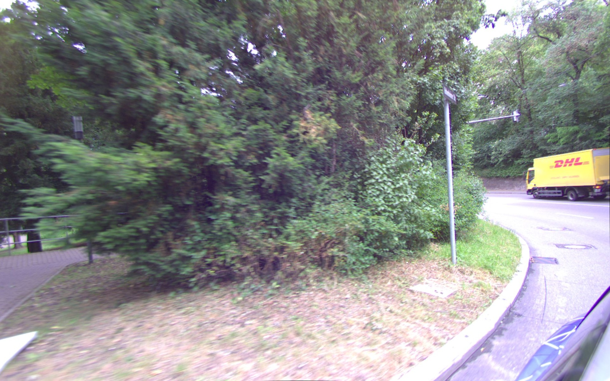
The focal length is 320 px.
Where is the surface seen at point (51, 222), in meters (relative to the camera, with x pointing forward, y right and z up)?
(3.21, -2.53, -0.35)

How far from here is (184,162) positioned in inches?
143

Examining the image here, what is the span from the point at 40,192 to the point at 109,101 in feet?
4.11

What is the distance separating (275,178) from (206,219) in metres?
1.00

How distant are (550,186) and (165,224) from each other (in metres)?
30.5

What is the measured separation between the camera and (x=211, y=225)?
3.84 meters

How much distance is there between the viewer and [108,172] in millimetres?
2861

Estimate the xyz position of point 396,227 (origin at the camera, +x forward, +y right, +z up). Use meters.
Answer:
(4.80, 1.45, -0.59)

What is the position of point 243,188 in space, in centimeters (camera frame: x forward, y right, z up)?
(440, -81, -3)

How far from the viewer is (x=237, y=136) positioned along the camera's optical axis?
3733mm

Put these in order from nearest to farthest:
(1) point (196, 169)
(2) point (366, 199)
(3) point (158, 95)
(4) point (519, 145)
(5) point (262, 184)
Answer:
(3) point (158, 95) → (1) point (196, 169) → (5) point (262, 184) → (2) point (366, 199) → (4) point (519, 145)

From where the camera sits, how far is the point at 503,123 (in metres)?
38.2

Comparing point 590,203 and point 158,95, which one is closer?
point 158,95

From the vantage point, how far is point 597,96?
26.4m

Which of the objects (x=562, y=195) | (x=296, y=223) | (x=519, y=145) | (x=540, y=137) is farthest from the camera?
(x=519, y=145)

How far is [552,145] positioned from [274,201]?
121 ft

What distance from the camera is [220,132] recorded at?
11.5 feet

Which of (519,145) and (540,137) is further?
(519,145)

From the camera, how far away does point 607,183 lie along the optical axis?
64.8ft

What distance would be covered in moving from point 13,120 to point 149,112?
4.75ft

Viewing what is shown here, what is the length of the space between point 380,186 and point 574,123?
125 feet

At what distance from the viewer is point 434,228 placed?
6314mm

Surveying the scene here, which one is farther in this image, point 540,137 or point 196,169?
point 540,137
